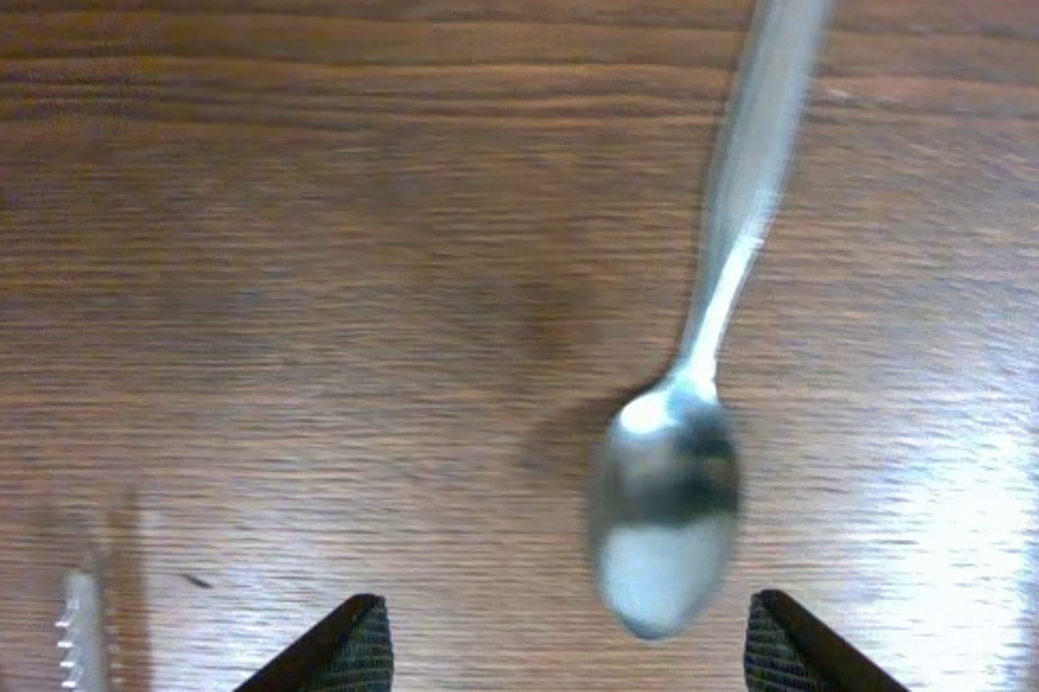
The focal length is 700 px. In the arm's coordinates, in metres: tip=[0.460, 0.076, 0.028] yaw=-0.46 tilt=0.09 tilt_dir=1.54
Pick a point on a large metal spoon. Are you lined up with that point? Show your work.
Large metal spoon: at (668, 475)
Spot straight below the gripper: (576, 496)
Offset right in the picture ≈ 0.017 m
Offset up in the picture ≈ 0.007 m
Picture right, in the arm's axes = (cos(yaw), sin(yaw)) = (cos(-0.46), sin(-0.46)) = (0.896, -0.444)
Picture up, in the arm's axes = (-sin(yaw), cos(yaw)) = (0.444, 0.896)
Move = offset right * picture right + offset up * picture up = 0.017 * (0.896, -0.444) + 0.007 * (0.444, 0.896) = (0.018, -0.001) m
Goal = tip + move = (0.460, 0.076) + (0.018, -0.001) = (0.478, 0.075) m
Length of the move = sqrt(0.018^2 + (-0.001)^2) = 0.018 m
Lined up (within 0.02 m)? 0.018 < 0.02, so yes
